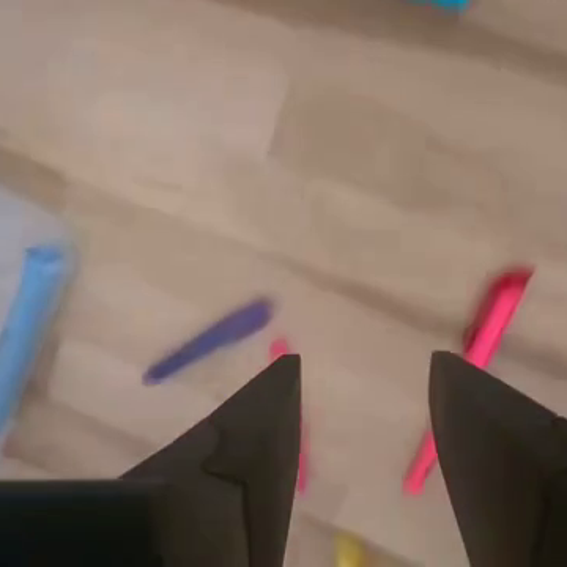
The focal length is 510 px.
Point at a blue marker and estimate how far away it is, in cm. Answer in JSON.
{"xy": [46, 265], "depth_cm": 28.1}
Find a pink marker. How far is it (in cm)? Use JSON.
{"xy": [504, 296], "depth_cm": 24.6}
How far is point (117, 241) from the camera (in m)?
0.287
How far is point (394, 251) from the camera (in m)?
0.260
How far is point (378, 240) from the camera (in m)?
0.260
